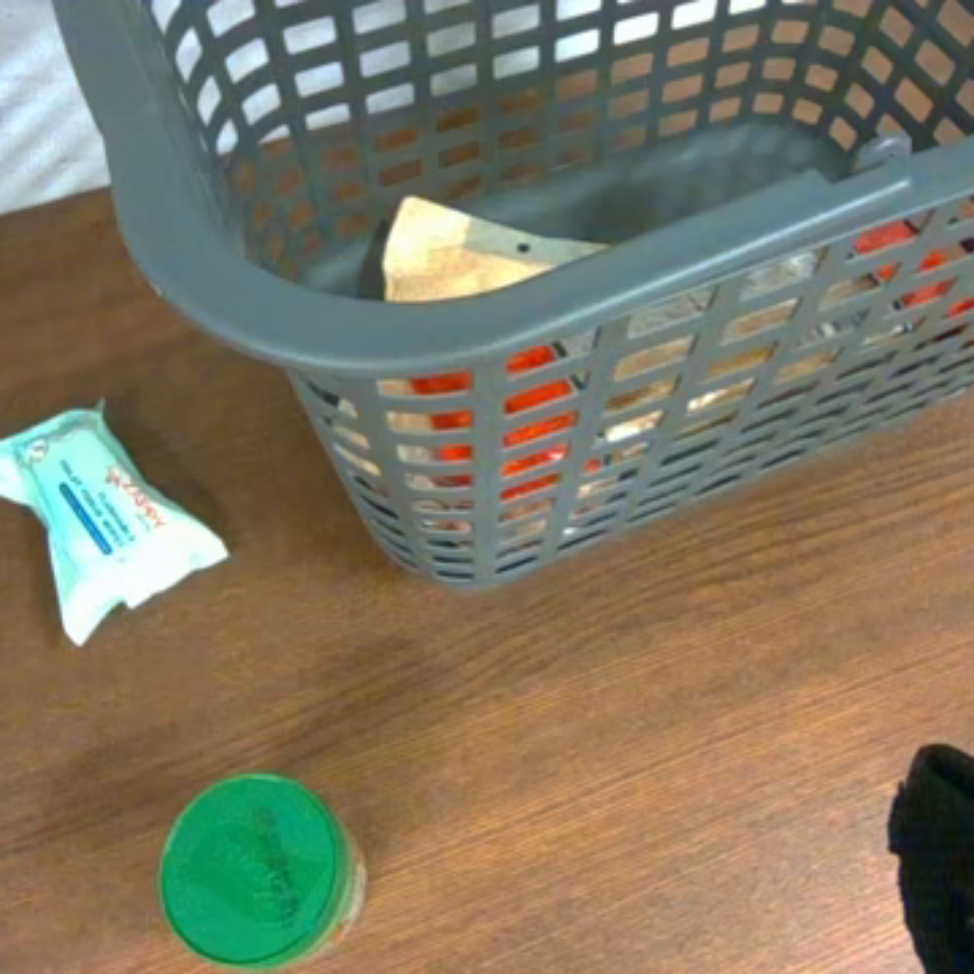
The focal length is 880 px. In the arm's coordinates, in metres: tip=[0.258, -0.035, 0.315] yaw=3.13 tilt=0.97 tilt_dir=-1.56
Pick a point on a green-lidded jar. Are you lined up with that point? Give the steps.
Green-lidded jar: pixel (263, 877)
Spot straight below the gripper: (486, 936)
Gap right in the image ~ -0.080 m
Gap up in the image ~ 0.015 m
Image right, in the arm's axes = (cos(yaw), sin(yaw)) = (cos(3.13), sin(3.13)) = (-1.000, 0.012)
Image up, in the arm's axes = (-sin(yaw), cos(yaw)) = (-0.012, -1.000)
Move = gap right * image right + gap up * image up = -0.080 * (-1.000, 0.012) + 0.015 * (-0.012, -1.000) = (0.080, -0.016) m
Goal = tip + move = (0.258, -0.035) + (0.080, -0.016) = (0.338, -0.051) m
Distance to move = sqrt(0.080**2 + (-0.016)**2) = 0.082 m
Lined up (within 0.02 m)? 0.082 >= 0.02, so no
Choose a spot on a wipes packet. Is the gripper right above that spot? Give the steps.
Wipes packet: pixel (131, 545)
Spot straight below the gripper: (486, 936)
Gap right in the image ~ -0.179 m
Gap up in the image ~ 0.173 m
Image right, in the arm's axes = (cos(yaw), sin(yaw)) = (cos(3.13), sin(3.13)) = (-1.000, 0.012)
Image up, in the arm's axes = (-sin(yaw), cos(yaw)) = (-0.012, -1.000)
Move = gap right * image right + gap up * image up = -0.179 * (-1.000, 0.012) + 0.173 * (-0.012, -1.000) = (0.177, -0.175) m
Goal = tip + move = (0.258, -0.035) + (0.177, -0.175) = (0.435, -0.210) m
Distance to move = sqrt(0.177**2 + (-0.175)**2) = 0.249 m
Lined up (within 0.02 m)? 0.249 >= 0.02, so no
